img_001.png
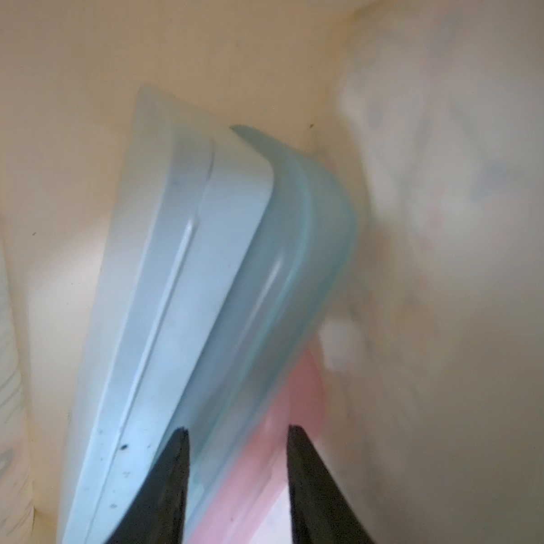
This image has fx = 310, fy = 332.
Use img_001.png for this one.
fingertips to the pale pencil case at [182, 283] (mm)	51
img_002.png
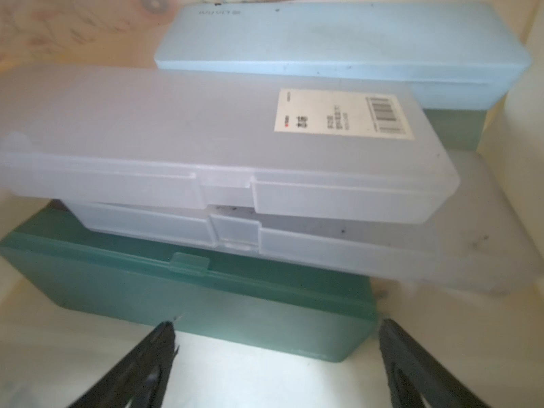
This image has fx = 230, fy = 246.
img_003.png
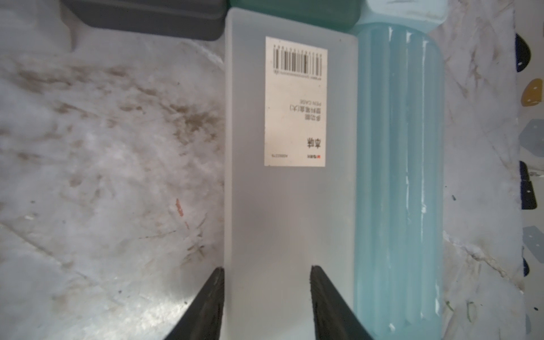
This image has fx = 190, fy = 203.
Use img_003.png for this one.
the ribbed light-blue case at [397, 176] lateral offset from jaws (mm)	81 to the right
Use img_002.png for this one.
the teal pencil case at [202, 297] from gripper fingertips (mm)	49
